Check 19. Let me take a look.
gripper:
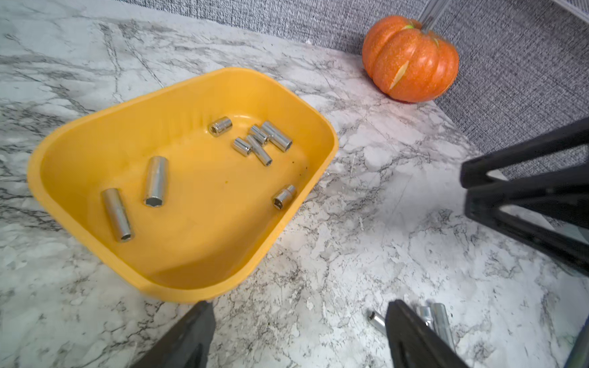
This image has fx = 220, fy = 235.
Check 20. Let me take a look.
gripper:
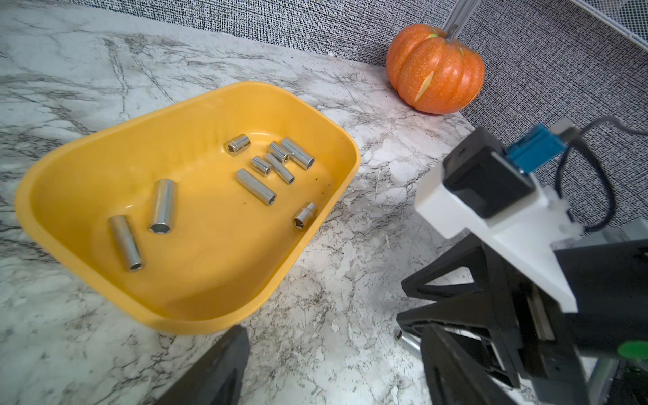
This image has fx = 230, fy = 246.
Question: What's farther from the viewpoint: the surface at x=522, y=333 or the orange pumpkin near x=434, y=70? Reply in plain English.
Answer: The orange pumpkin near x=434, y=70 lies farther out.

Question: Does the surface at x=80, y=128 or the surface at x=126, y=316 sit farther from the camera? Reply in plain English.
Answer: My answer is the surface at x=80, y=128.

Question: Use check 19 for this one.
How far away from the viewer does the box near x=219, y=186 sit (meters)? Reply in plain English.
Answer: About 0.236 m.

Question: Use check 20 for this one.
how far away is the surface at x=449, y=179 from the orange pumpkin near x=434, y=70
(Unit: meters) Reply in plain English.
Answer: Around 0.430 m, point to point.

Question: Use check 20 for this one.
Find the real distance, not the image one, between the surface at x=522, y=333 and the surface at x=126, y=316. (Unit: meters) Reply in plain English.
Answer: Looks like 0.249 m.

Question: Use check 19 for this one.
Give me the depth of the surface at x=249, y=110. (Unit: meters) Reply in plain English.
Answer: Approximately 0.303 m.

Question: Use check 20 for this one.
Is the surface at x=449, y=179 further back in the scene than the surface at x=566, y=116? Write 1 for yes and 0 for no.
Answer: 0

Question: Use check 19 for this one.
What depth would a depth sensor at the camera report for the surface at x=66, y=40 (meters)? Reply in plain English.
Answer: Somewhere near 0.275 m.

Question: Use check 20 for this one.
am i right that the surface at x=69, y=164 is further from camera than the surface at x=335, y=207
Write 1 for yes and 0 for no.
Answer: 0

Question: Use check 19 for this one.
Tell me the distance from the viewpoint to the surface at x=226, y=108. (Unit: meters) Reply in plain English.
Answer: 0.285 m from the camera.

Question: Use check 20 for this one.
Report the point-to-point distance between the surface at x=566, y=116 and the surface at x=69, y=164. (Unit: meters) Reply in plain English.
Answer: 0.784 m

